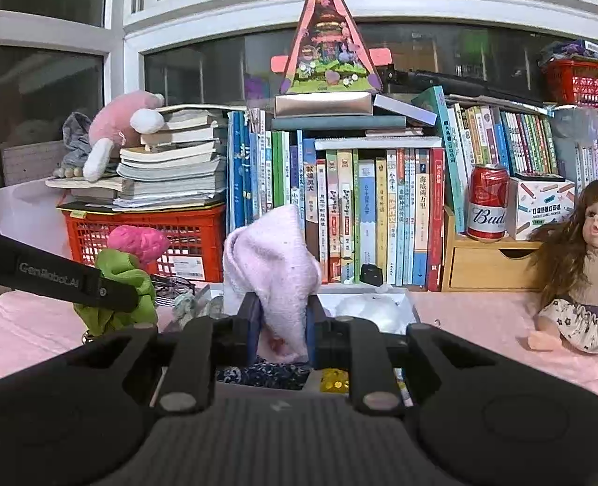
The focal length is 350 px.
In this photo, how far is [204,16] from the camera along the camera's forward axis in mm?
674

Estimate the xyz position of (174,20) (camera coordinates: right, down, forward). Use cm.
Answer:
(-30.4, -54.3, 69.2)

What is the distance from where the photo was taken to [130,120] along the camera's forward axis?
556mm

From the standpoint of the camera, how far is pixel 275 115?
54.9cm

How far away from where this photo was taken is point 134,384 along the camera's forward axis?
6.5 cm

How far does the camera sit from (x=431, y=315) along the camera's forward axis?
0.472m

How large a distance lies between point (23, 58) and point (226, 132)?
48.9cm

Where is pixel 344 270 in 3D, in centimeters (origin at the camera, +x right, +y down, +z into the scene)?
(7.9, 4.8, 60.5)

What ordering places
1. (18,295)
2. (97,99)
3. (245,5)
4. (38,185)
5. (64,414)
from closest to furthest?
1. (64,414)
2. (18,295)
3. (38,185)
4. (245,5)
5. (97,99)

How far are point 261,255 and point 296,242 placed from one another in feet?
0.049

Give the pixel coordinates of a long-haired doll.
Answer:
(589, 265)

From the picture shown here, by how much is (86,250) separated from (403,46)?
835mm

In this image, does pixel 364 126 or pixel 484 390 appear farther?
pixel 364 126

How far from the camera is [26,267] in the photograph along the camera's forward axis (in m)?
0.108

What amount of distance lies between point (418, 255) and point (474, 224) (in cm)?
11.2

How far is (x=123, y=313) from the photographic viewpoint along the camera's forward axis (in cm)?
20.6

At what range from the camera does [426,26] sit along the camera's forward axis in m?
0.630

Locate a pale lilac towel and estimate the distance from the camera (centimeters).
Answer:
[271, 265], 13.5 centimeters

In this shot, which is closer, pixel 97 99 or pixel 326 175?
pixel 326 175
